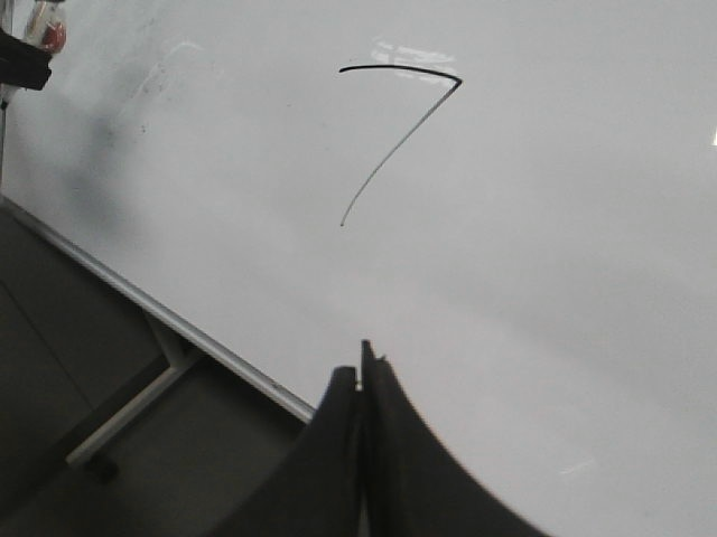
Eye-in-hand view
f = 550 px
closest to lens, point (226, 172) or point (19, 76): point (19, 76)
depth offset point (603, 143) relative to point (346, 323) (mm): -135
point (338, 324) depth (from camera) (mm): 483
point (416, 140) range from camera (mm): 423
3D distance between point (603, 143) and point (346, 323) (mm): 246
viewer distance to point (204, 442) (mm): 1248
